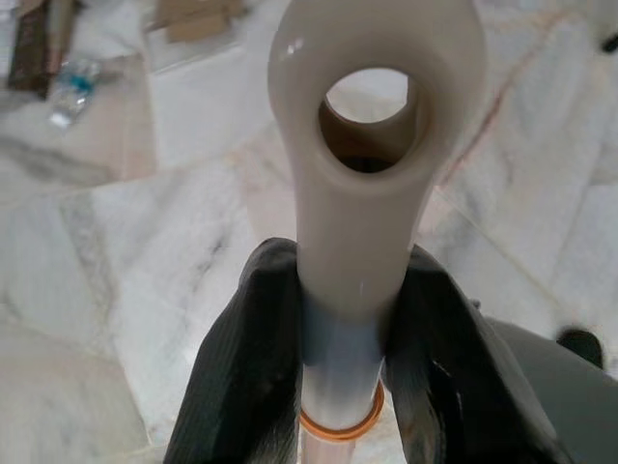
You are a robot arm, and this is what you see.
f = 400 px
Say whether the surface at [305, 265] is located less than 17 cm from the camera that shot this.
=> Yep.
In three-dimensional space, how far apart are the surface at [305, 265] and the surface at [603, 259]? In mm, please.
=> Approximately 731 mm.
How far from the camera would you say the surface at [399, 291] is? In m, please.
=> Looks like 0.074 m.
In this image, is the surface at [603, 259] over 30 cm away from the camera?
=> Yep.
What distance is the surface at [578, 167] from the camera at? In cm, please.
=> 65.1 cm, roughly.
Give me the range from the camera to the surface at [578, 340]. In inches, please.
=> It's about 24.5 in away.
